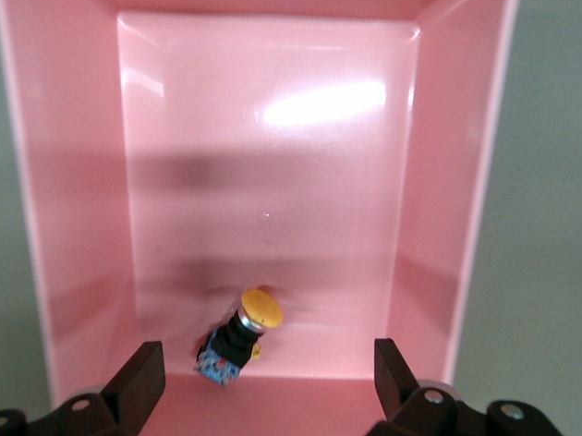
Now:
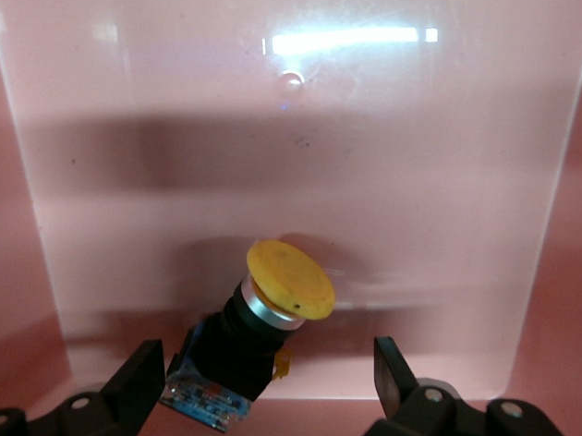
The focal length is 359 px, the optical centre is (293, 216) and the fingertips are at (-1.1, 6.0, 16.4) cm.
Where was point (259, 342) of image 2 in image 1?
[245, 338]
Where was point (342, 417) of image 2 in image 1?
[287, 386]
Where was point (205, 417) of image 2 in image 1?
[216, 379]
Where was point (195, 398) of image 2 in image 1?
[212, 367]
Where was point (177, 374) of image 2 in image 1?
[204, 354]
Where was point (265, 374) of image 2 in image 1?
[247, 355]
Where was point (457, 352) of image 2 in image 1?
[353, 352]
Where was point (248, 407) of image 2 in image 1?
[238, 373]
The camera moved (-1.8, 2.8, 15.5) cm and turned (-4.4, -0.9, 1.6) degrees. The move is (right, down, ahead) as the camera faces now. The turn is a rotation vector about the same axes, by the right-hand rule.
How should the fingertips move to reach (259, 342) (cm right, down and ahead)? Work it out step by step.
In image 1: (245, 338)
Lens distortion: small
Without the rotation = (245, 338) rotated by (4.4, 0.9, -1.6) degrees = (255, 309)
Disparity in y = 309 - 342 = -33 px
Pixels from centre = 309 - 216 = 93 px
Depth = (focal length * move down - pixels from centre * move ahead) / disparity = (359 * 2.8 - 93 * 15.5) / (-33) = (1005.2 - 1441.5) / (-33) = -436.3 / (-33) = 13.2 cm
Right of the camera = (x - centre x) * depth / focal length = (259 - 293) * 13.2 / 359 = -1.3 cm
Down from the camera = (y - centre y) * depth / focal length = (342 - 216) * 13.2 / 359 = 4.6 cm
From the fingertips = (right, down, depth) - fingertips = (-1.3, 4.6, 13.2) - (-1.1, 6.0, 16.4) = (-0.2, -1.4, -3.2) cm
Would the fingertips close on that exact spot? maybe
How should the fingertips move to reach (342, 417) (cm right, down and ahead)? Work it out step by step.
In image 1: (287, 386)
Lens distortion: small
Without the rotation = (287, 386) rotated by (4.4, 0.9, -1.6) degrees = (297, 353)
Disparity in y = 353 - 417 = -64 px
Pixels from centre = 353 - 216 = 137 px
Depth = (focal length * move down - pixels from centre * move ahead) / disparity = (359 * 2.8 - 137 * 15.5) / (-64) = (1005.2 - 2123.5) / (-64) = -1118.3 / (-64) = 17.5 cm
Right of the camera = (x - centre x) * depth / focal length = (342 - 293) * 17.5 / 359 = 2.4 cm
Down from the camera = (y - centre y) * depth / focal length = (417 - 216) * 17.5 / 359 = 9.8 cm
From the fingertips = (right, down, depth) - fingertips = (2.4, 9.8, 17.5) - (-1.1, 6.0, 16.4) = (3.5, 3.8, 1.1) cm
Would the fingertips close on that exact spot? no
